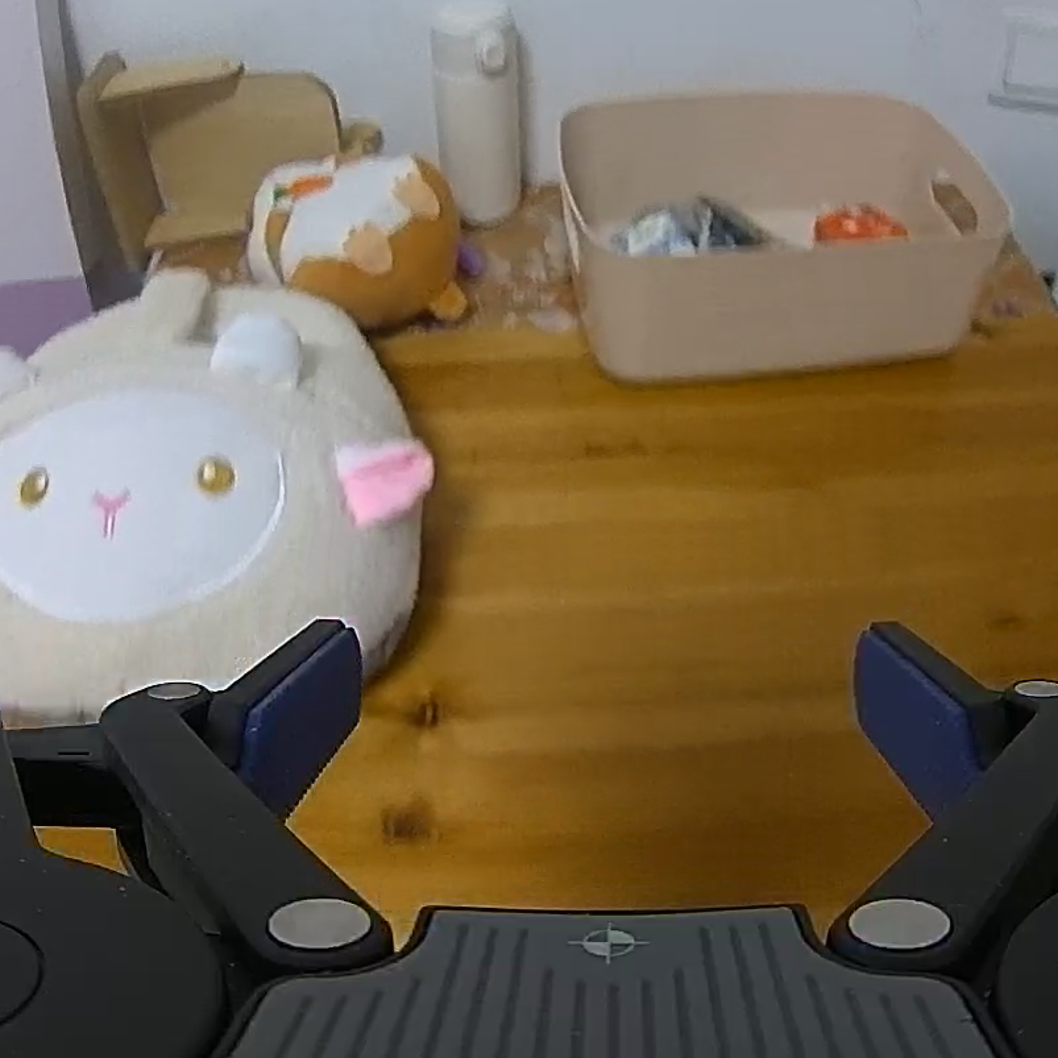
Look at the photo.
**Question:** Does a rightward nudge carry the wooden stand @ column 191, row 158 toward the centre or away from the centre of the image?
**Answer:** Toward the centre

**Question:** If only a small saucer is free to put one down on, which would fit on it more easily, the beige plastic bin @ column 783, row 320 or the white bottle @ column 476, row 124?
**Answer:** The white bottle

